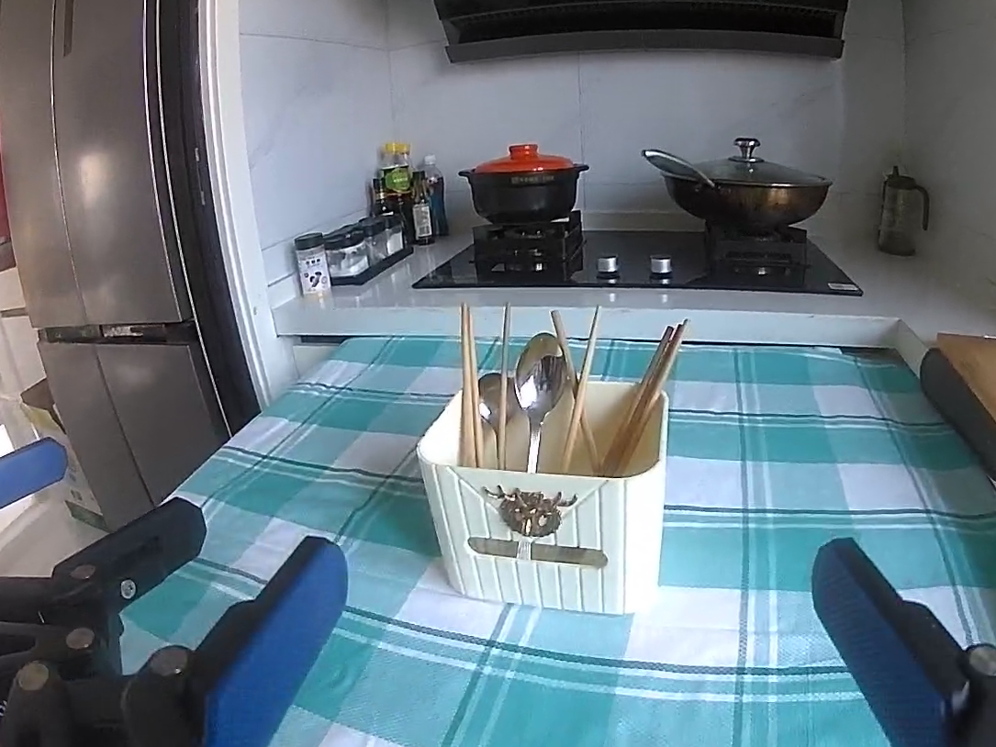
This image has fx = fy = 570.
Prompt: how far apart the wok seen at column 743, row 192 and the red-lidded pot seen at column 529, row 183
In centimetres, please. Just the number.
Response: 37.7

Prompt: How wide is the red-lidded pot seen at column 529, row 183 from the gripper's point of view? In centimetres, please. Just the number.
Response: 20.2

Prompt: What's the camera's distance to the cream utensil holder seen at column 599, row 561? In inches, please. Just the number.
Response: 13.9

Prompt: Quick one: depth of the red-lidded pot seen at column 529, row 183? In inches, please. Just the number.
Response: 38.3

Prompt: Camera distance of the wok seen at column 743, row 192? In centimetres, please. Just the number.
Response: 85.7

